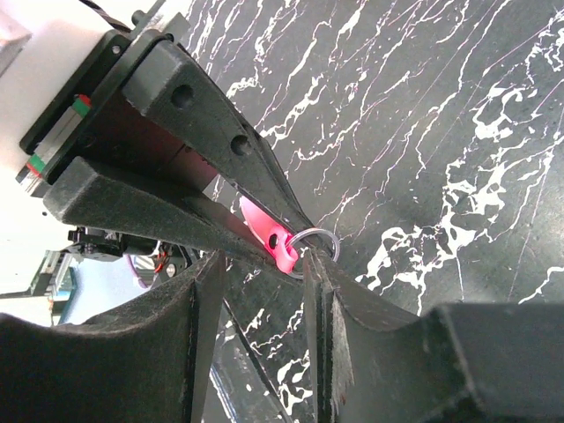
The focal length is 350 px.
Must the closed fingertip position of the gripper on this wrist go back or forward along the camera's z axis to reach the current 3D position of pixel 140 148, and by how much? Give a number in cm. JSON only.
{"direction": "back", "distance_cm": 1.8}

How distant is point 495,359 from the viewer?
0.03m

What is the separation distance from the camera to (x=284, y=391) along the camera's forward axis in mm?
355

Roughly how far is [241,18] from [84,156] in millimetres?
473

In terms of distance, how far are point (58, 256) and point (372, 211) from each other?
3.054ft

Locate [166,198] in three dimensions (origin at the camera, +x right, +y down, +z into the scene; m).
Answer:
(-0.045, -0.006, 0.134)

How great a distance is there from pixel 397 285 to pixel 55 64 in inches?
10.66

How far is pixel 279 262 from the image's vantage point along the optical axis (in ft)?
0.53

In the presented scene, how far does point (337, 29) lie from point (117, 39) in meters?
0.33

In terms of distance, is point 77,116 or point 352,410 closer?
point 352,410

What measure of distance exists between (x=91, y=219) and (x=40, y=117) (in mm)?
35

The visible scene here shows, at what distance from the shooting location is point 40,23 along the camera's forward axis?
0.305ft

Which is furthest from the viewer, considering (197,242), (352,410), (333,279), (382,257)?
(382,257)

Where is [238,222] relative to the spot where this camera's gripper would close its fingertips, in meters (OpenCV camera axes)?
(-0.015, -0.013, 0.033)

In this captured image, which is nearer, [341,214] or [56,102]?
[56,102]

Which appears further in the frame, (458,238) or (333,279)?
(458,238)

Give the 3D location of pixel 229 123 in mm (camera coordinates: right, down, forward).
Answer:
(-19, -33, 126)

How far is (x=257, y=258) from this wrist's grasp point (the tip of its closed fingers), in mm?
13

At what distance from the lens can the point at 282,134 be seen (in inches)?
16.14

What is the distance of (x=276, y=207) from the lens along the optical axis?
0.501 feet

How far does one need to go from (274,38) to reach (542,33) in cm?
29.6

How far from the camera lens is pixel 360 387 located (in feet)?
0.21

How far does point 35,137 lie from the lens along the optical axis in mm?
108

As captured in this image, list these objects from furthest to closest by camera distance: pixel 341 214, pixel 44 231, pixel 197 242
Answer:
1. pixel 44 231
2. pixel 341 214
3. pixel 197 242

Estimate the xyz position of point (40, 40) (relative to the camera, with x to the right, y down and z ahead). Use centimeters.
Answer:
(-6.7, -4.8, 9.5)

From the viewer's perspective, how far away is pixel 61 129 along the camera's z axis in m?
0.11

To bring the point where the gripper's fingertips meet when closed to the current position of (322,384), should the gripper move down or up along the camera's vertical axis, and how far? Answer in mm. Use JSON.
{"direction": "down", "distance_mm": 33}
